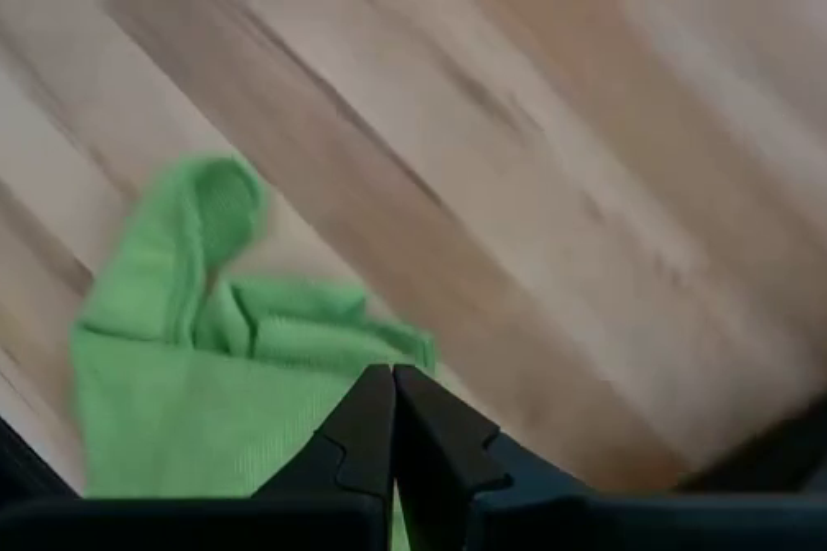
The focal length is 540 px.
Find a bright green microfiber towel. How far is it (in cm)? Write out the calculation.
Pixel: (217, 368)
Endpoints: (89, 490), (288, 281)
Span in the image = √((288 - 89)² + (490 - 281)²) = 289 px
Real span ≈ 11.6 cm
Depth = focal length × real span / span in the image = 540 × 11.6 / 289 = 21.7 cm
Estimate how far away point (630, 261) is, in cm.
20.1
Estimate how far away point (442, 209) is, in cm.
21.0
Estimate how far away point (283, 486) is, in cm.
6.1
